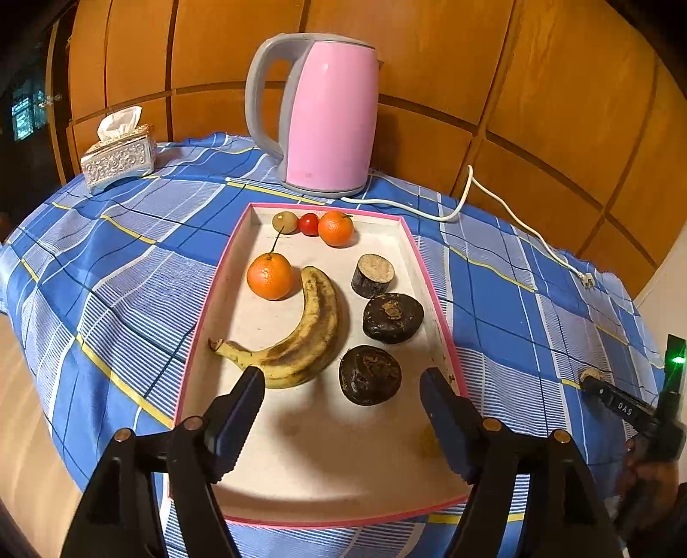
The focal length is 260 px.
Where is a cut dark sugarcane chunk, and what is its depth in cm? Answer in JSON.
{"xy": [372, 276], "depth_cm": 23.1}
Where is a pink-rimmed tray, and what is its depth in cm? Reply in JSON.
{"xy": [434, 296], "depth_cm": 22.5}
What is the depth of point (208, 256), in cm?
25.8
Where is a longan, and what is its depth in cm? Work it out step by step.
Pixel: (284, 222)
Edges: (271, 222), (298, 223)
Span in pixels = sqrt((298 - 271)^2 + (223 - 222)^2) = 27 px
Physical span ≈ 3.0 cm
Depth = focal length * physical span / span in pixels = 260 * 3.0 / 27 = 28.9 cm
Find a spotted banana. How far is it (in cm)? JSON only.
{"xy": [301, 335], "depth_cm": 17.9}
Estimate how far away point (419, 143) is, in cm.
43.8
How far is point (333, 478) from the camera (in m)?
0.139
